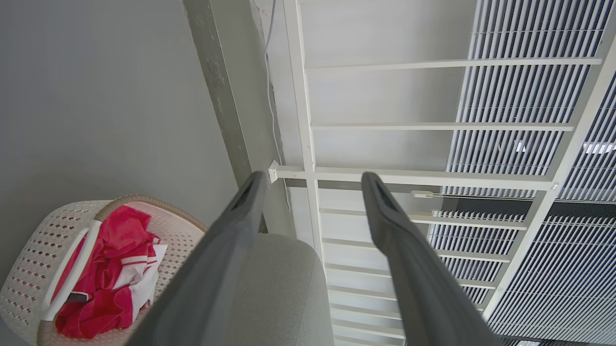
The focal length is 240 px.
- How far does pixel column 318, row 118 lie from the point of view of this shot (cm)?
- Looks like 108.2 centimeters.
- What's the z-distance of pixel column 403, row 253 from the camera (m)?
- Roughly 0.070 meters from the viewpoint.
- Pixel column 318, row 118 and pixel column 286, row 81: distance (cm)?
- approx 20.7 centimeters
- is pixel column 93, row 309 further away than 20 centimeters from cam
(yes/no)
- Yes
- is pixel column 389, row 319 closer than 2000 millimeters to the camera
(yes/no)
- Yes
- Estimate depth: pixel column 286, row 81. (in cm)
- Somewhere near 100.4 centimeters.
